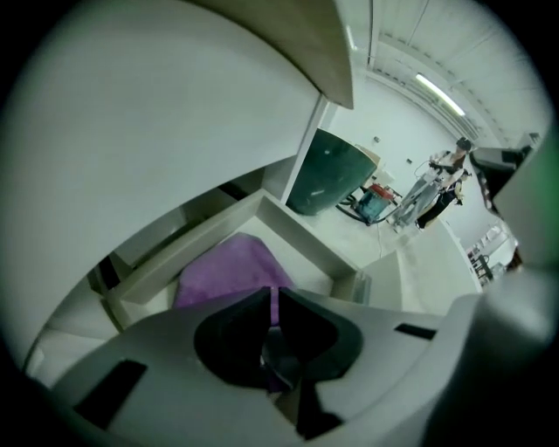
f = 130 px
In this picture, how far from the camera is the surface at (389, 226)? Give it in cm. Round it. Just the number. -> 134
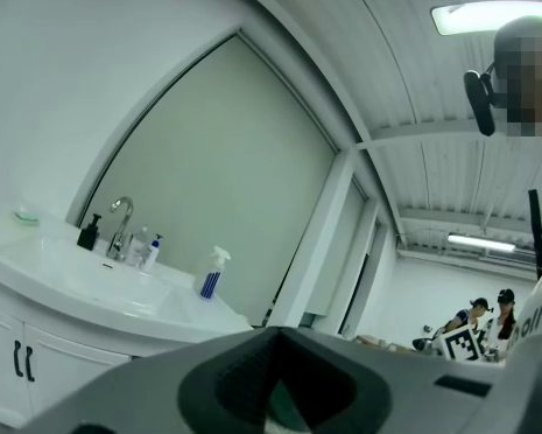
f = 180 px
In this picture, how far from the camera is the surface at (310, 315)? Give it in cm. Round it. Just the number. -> 211
